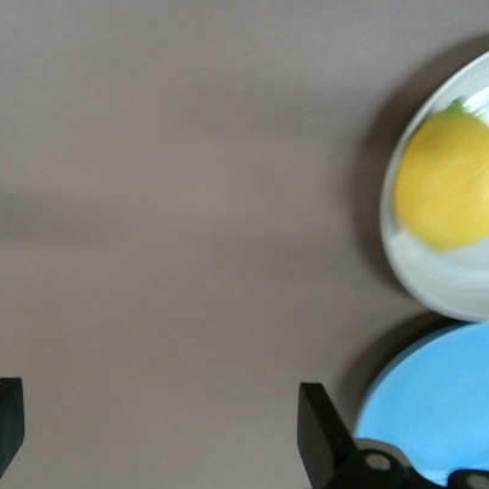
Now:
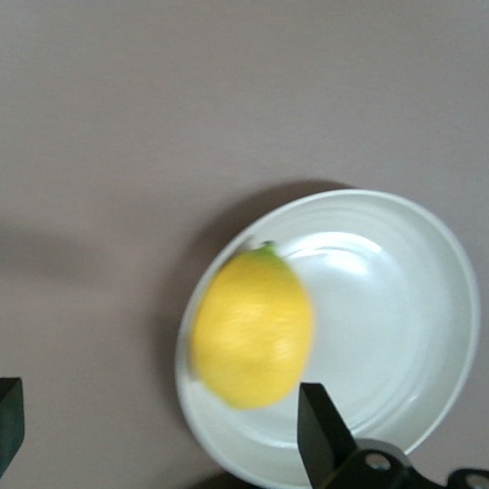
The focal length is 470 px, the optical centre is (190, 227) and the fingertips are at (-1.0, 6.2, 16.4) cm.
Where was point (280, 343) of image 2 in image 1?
[484, 187]
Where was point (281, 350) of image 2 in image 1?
[486, 193]
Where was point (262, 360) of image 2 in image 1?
[466, 204]
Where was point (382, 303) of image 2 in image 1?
out of view
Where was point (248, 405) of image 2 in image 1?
[454, 246]
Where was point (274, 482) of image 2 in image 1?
[476, 313]
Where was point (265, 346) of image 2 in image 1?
[469, 191]
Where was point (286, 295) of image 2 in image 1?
[484, 143]
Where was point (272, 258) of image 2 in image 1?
[463, 115]
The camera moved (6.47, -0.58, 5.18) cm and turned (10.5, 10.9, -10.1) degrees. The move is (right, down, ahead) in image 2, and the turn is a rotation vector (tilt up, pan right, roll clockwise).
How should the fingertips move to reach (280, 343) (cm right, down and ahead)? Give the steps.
Match in image 1: (484, 187)
Lens distortion: small
Corrected for the turn = (484, 187) rotated by (-10.5, -10.9, 10.1) degrees = (369, 313)
Disparity in x = 369 - 280 = 89 px
Pixels from centre = 369 - 190 = 179 px
Depth = (focal length · move right - pixels from centre · move ahead) / disparity = (470 · 6.47 - 179 · 5.18) / 89 = (3040.9 - 927.22) / 89 = 2113.68 / 89 = 23.7 cm
Right of the camera = (x - centre x) · depth / focal length = (280 - 190) · 23.7 / 470 = 4.5 cm
Down from the camera = (y - centre y) · depth / focal length = (343 - 227) · 23.7 / 470 = 5.8 cm
From the fingertips = (right, down, depth) - fingertips = (4.5, 5.8, 23.7) - (-1.0, 6.2, 16.4) = (5.5, -0.4, 7.3) cm
Between the fingers? no
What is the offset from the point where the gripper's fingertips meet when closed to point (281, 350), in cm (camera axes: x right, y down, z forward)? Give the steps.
Match in image 1: (486, 193)
Lens distortion: small
Corrected for the turn = (486, 193) rotated by (-10.5, -10.9, 10.1) degrees = (370, 319)
Disparity in x = 370 - 281 = 89 px
Pixels from centre = 370 - 190 = 180 px
Depth = (focal length · move right - pixels from centre · move ahead) / disparity = (470 · 6.47 - 180 · 5.18) / 89 = (3040.9 - 932.4) / 89 = 2108.5 / 89 = 23.7 cm
Right of the camera = (x - centre x) · depth / focal length = (281 - 190) · 23.7 / 470 = 4.6 cm
Down from the camera = (y - centre y) · depth / focal length = (350 - 227) · 23.7 / 470 = 6.2 cm
From the fingertips = (right, down, depth) - fingertips = (4.6, 6.2, 23.7) - (-1.0, 6.2, 16.4) = (5.6, 0.0, 7.3) cm
Between the fingers? no
